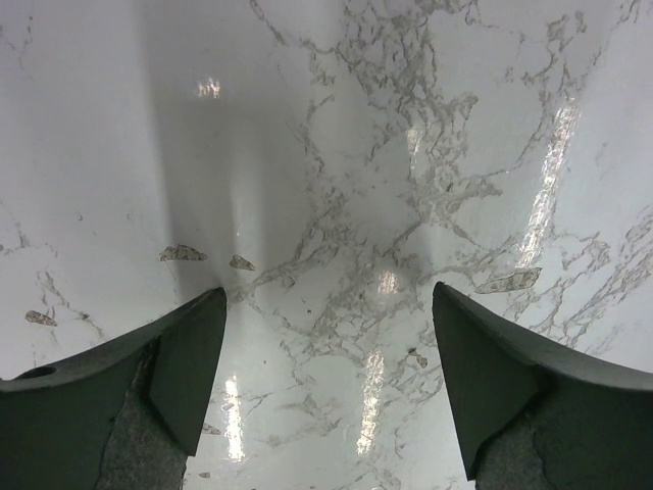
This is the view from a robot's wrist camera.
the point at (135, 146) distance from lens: 12.5 cm.
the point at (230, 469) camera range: 19.8 cm.
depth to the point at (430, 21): 11.6 cm.
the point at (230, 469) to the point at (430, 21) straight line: 21.1 cm.
